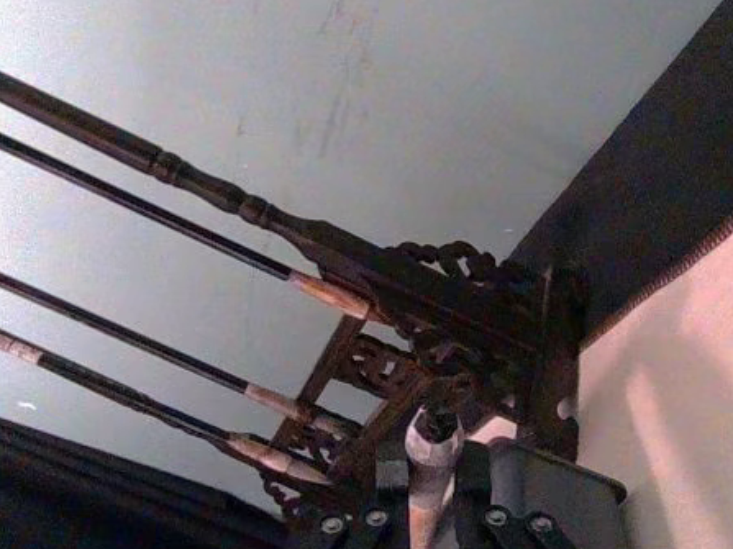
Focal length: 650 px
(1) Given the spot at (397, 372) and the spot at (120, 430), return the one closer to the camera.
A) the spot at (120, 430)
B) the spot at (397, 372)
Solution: B)
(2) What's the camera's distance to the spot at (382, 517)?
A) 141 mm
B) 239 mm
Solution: A)
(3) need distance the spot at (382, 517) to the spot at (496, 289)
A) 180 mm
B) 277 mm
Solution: A)
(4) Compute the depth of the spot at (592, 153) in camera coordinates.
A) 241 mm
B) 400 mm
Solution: B)
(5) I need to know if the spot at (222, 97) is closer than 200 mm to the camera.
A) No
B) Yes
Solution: A)
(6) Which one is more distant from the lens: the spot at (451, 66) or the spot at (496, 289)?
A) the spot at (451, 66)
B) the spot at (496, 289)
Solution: A)
